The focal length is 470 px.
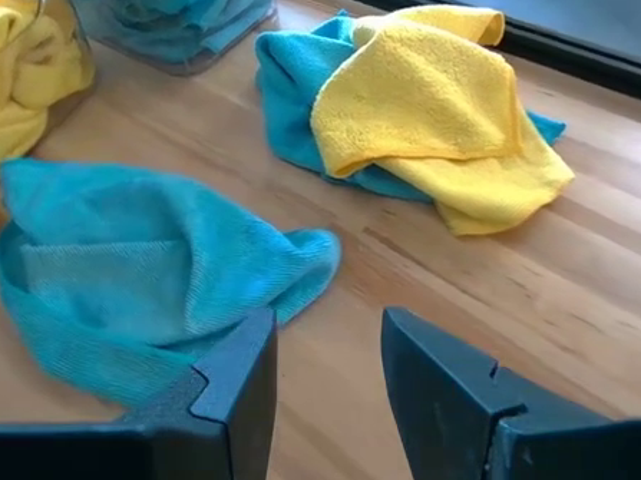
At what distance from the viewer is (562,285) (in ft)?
0.98

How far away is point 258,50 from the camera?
363 millimetres

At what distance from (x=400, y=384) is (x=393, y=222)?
0.25 metres

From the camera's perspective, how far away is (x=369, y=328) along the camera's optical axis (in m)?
0.29

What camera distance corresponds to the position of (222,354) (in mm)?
77

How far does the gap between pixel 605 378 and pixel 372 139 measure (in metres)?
0.20

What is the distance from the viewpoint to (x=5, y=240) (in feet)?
1.06

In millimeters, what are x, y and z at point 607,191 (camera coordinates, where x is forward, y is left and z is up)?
(337, -200, 34)

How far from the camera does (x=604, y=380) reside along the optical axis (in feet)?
0.87

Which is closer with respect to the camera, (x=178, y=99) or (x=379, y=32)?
(x=379, y=32)

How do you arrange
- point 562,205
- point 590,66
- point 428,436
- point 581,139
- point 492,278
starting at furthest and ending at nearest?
point 590,66 > point 581,139 > point 562,205 > point 492,278 > point 428,436

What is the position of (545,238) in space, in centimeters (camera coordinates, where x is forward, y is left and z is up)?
(31.8, -14.9, 0.1)

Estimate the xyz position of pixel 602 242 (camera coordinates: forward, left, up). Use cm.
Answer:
(31.5, -18.5, -0.2)

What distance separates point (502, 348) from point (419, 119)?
0.517 ft

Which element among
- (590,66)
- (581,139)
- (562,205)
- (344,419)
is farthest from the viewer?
(590,66)

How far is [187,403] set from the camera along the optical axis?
0.200ft

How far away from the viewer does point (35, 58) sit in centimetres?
37.3

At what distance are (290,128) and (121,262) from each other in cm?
16.2

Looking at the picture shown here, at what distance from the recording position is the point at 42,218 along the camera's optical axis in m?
0.31

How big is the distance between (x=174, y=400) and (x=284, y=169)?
1.030 feet

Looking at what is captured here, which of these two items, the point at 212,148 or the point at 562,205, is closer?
the point at 562,205

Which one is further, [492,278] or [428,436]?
[492,278]

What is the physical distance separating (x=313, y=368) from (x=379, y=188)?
136 millimetres
